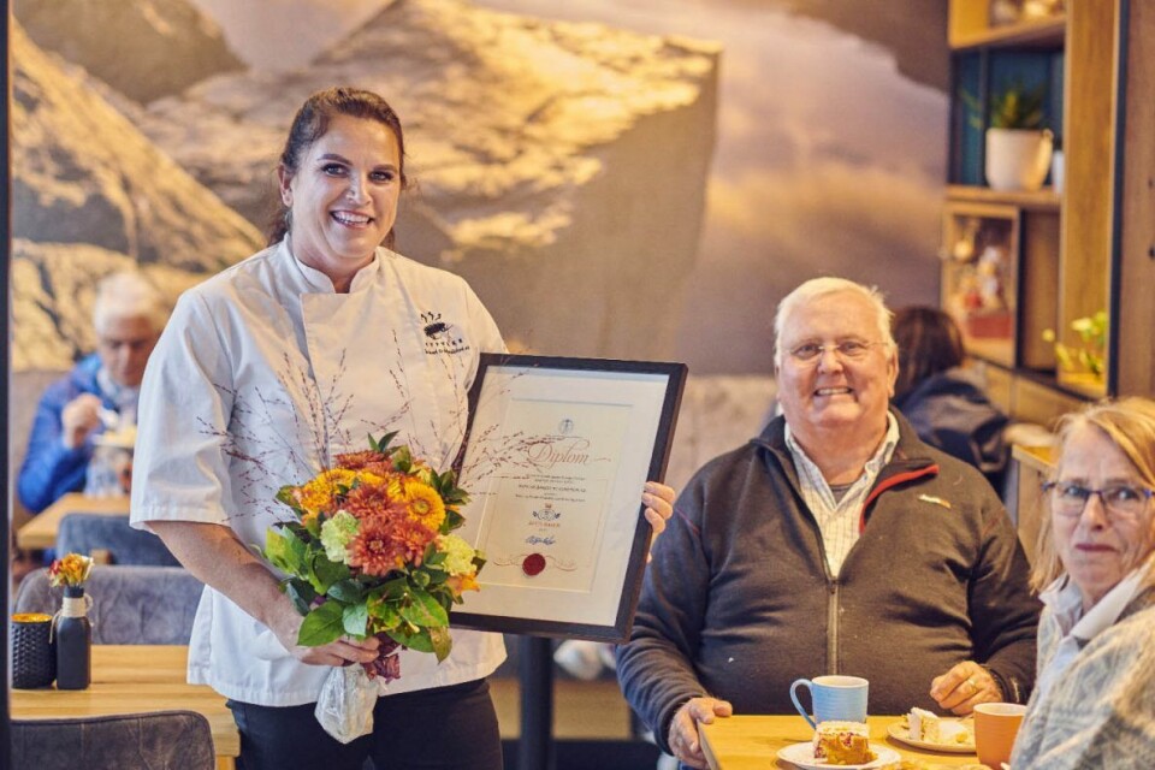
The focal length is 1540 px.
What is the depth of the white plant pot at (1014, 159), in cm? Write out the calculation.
Edges: (985, 158), (1051, 158)
Real size: about 22.1 cm
Size in pixels = 1051 - 985 = 66 px
Depth = focal length * real size / size in pixels = 1540 * 22.1 / 66 = 515.7 cm
